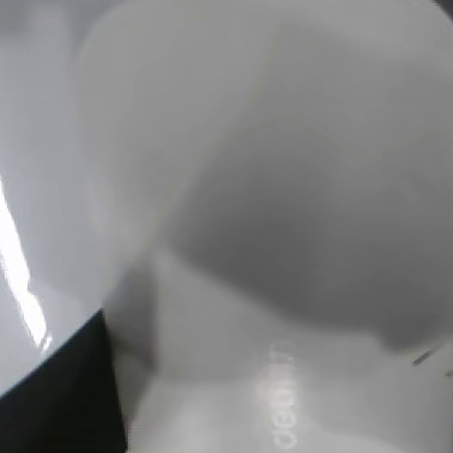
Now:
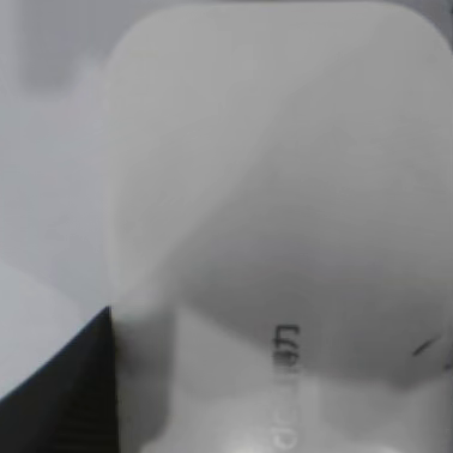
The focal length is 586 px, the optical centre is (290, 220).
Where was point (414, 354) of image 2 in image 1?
moved
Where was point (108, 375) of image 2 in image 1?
on the gripper
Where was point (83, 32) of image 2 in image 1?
out of view
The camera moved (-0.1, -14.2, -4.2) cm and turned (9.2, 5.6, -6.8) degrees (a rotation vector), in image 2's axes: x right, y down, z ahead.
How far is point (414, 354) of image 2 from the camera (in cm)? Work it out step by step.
In image 1: it moved, so can't triangulate
Depth ≈ 10.3 cm
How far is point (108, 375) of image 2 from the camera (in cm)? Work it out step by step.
In image 1: it moves with the camera, so can't triangulate
Depth ≈ 9.8 cm
